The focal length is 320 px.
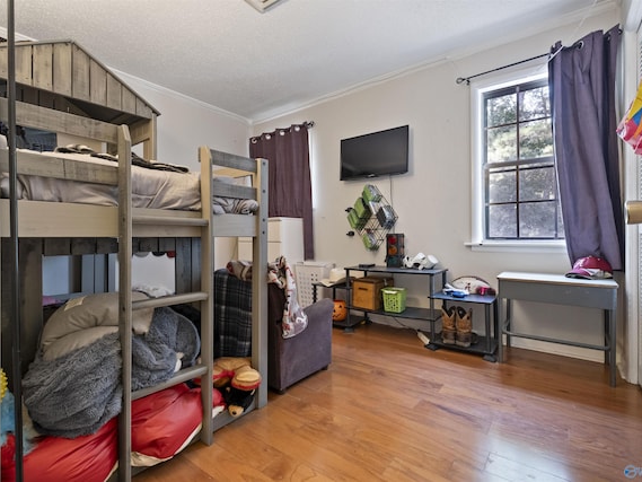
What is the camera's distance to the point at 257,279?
1.73 metres

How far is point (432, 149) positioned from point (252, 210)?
81.3 inches

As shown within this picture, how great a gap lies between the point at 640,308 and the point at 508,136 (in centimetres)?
157

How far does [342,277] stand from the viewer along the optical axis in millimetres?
3355

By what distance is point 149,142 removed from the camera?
2623mm

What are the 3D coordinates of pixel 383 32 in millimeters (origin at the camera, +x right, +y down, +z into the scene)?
(493, -1673, 2602)

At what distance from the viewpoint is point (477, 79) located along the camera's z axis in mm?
2820

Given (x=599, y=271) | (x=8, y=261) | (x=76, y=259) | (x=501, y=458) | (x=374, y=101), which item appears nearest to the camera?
(x=8, y=261)

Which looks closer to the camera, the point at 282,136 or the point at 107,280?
the point at 107,280

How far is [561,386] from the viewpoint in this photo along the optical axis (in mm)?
2004

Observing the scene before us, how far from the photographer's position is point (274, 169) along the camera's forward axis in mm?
4066

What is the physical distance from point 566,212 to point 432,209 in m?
1.00

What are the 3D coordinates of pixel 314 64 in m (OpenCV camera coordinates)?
(-0.07, -1.68, 3.08)

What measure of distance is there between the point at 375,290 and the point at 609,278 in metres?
1.62

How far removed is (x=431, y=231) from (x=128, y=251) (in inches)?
102

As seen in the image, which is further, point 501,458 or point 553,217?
point 553,217

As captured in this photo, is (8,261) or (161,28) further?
(161,28)

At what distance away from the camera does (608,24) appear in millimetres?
2327

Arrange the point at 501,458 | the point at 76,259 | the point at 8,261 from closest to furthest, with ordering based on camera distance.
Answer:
the point at 8,261 < the point at 501,458 < the point at 76,259

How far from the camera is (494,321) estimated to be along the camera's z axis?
2727mm

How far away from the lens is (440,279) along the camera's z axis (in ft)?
9.92

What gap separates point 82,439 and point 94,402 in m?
0.14

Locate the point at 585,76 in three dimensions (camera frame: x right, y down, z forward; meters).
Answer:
(1.82, -1.14, 2.29)
